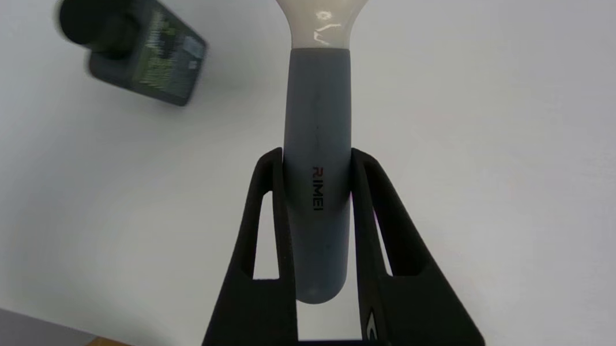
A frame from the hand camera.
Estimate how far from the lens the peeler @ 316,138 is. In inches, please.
Roughly 4.4 inches
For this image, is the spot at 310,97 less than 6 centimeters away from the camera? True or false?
False
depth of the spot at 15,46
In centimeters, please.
Roughly 34.9 centimeters
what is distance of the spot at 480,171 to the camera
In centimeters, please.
Roughly 32.2 centimeters
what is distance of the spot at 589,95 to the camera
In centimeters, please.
Roughly 31.4 centimeters
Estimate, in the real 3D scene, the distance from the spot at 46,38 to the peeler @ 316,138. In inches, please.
Roughly 14.4 inches
